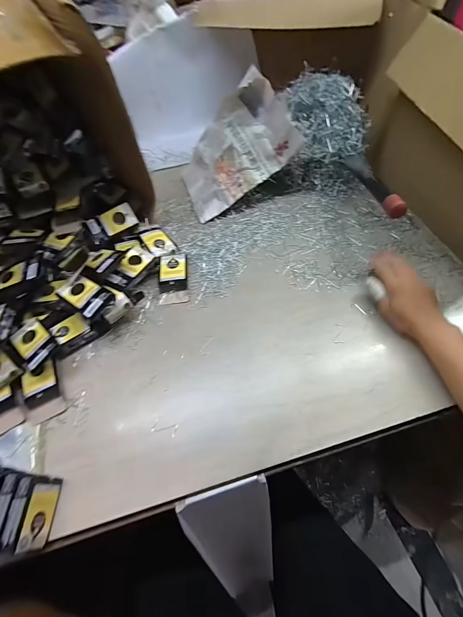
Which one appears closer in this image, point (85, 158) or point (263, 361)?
point (263, 361)

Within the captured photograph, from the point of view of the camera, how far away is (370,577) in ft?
1.548

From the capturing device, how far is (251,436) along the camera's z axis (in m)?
0.402

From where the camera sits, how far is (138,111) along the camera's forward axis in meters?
0.796

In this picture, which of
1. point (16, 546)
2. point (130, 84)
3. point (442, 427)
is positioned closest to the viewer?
point (16, 546)

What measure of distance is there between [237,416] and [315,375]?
129mm

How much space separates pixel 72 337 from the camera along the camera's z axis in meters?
0.472

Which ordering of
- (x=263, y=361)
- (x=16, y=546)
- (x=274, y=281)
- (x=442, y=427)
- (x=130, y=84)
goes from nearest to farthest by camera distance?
1. (x=16, y=546)
2. (x=263, y=361)
3. (x=274, y=281)
4. (x=442, y=427)
5. (x=130, y=84)

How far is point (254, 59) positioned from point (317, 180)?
35.4 cm

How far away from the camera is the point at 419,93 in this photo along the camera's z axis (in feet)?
1.499

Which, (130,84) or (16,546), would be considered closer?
(16,546)

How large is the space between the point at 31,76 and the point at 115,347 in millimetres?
554

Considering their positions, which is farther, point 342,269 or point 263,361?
point 342,269

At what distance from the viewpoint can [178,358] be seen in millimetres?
460

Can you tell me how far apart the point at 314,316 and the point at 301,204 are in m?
0.281

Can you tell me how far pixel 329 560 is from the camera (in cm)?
49.5

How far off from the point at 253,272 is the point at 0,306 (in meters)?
0.417

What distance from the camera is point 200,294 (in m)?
0.528

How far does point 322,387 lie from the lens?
0.417 metres

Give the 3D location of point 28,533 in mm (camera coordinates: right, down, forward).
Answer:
(-224, 250, 322)

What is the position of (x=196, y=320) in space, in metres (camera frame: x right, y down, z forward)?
(-0.061, 0.021, 0.501)

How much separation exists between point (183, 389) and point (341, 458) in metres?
0.733

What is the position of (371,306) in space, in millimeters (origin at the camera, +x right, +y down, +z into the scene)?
(232, -4, 480)
